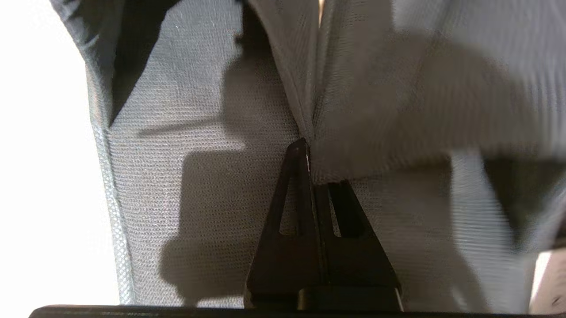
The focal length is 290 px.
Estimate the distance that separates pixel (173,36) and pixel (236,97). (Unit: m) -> 0.050 m
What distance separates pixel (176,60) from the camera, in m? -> 0.165 m
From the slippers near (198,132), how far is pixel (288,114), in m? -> 0.053 m
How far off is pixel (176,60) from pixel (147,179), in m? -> 0.070 m
